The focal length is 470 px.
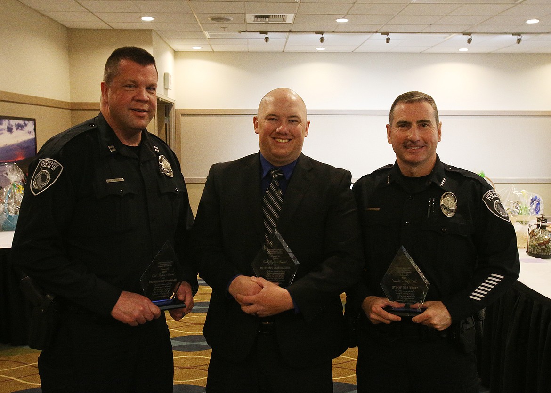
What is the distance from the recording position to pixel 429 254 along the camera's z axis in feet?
6.11

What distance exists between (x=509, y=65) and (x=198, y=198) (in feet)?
20.4

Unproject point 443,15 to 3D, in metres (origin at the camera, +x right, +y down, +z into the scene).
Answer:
(2.10, -2.27, 5.87)

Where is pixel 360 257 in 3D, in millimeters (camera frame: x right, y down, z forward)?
(329, 237, 1824)

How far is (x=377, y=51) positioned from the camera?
837cm

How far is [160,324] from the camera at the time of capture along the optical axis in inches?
77.5

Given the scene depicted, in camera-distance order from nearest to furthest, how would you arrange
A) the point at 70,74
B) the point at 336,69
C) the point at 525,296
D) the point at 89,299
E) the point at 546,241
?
the point at 89,299
the point at 525,296
the point at 546,241
the point at 70,74
the point at 336,69

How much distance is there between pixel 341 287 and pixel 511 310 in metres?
1.49

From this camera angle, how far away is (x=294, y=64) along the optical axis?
8.45 meters

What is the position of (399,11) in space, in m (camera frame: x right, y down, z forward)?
(1.50, -2.25, 5.68)

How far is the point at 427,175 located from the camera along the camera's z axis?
6.38 feet

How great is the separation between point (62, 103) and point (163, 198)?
521 centimetres

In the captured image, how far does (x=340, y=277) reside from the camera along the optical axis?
175cm

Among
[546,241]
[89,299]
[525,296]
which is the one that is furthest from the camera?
[546,241]

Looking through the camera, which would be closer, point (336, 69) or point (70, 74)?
point (70, 74)

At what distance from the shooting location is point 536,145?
8.66 m

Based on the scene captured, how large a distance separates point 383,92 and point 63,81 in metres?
5.32

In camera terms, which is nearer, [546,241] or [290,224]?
[290,224]

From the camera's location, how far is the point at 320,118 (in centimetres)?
853

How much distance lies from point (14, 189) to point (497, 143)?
7.84 metres

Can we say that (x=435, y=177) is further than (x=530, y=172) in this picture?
No

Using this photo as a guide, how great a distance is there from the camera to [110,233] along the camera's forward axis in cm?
179

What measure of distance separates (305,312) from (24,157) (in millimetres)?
4696
